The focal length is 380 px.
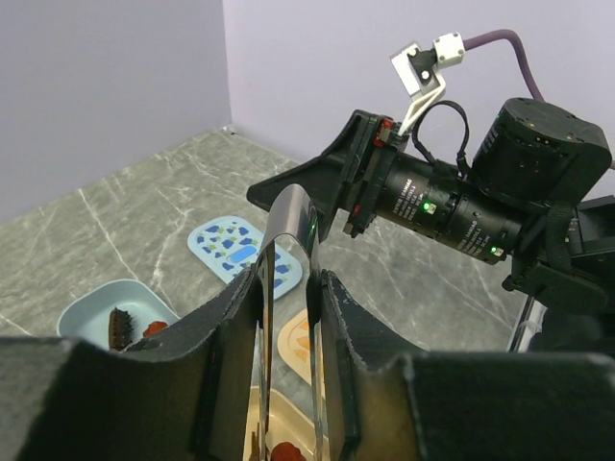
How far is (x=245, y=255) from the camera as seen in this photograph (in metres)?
0.546

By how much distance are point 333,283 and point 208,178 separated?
0.627 metres

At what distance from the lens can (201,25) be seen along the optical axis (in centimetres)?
72.1

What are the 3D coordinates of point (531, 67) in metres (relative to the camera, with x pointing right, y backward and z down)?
(0.297, -0.489, -0.218)

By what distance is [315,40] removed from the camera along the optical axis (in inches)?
25.92

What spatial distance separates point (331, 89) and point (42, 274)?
21.58 inches

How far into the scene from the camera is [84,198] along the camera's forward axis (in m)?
0.639

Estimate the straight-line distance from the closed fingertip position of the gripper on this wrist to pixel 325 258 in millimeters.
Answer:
417

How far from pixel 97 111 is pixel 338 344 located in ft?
2.295

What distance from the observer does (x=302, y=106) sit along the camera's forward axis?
2.464ft

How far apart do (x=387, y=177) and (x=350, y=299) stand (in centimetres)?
19.2

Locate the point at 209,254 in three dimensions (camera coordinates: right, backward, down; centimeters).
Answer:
(-13.9, -54.5, 3.1)

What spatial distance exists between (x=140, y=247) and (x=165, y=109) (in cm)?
32.2

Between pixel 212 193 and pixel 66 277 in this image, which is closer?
pixel 66 277

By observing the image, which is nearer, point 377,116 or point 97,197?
point 377,116

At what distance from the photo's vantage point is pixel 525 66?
34.3 cm

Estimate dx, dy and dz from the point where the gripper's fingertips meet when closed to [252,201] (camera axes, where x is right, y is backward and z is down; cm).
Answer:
(-3.9, -16.3, -4.4)

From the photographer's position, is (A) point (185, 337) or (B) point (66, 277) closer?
(A) point (185, 337)

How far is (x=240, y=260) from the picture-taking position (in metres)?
0.539

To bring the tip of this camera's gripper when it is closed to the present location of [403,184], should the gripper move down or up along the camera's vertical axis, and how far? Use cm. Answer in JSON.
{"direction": "up", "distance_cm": 5.4}

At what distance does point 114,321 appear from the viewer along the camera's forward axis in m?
0.424

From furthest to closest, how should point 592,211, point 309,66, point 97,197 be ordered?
point 309,66, point 97,197, point 592,211

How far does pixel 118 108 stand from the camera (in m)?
0.659

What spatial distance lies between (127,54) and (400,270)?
0.573 meters

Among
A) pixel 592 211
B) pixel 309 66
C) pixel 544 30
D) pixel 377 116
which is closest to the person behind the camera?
pixel 377 116

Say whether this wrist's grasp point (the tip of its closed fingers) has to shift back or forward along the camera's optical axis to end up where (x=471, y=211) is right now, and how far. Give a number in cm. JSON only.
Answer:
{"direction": "forward", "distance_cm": 12.8}

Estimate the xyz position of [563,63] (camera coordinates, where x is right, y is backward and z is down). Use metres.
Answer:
(0.324, -0.468, -0.213)
